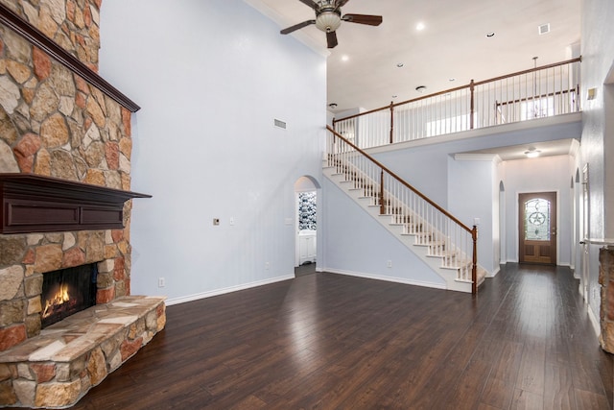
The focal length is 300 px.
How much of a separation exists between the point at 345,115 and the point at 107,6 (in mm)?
8801

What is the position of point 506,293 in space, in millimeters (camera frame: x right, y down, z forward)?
(3429, 1520, 5254)

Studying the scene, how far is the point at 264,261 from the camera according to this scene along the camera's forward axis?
5.88m

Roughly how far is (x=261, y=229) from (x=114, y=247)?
8.84 ft

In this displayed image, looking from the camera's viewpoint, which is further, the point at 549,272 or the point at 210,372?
the point at 549,272

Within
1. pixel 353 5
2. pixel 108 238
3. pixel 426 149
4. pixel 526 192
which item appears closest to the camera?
pixel 108 238

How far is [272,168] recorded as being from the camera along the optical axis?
611 centimetres

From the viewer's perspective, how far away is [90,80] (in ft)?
10.2

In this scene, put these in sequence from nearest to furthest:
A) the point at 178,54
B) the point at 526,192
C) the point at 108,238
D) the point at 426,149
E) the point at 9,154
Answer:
1. the point at 9,154
2. the point at 108,238
3. the point at 178,54
4. the point at 426,149
5. the point at 526,192

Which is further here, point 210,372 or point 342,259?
point 342,259

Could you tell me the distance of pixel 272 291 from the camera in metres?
5.29

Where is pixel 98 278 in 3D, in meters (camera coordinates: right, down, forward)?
(-2.27, 0.80, 3.32)

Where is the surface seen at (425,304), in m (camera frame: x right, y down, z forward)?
(1.75, 1.47, 4.50)

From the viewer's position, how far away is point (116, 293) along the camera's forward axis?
3500 mm

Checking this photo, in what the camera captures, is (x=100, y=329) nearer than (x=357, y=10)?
Yes

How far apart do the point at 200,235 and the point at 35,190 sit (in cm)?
260

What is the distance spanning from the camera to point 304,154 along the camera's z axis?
6891 mm

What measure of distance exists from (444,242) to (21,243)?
20.5ft

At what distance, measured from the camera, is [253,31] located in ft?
19.0

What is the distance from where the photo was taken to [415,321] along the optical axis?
382 centimetres

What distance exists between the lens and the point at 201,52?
4.91m

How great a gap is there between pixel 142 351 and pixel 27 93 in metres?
2.43

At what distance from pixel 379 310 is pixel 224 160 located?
11.2 feet
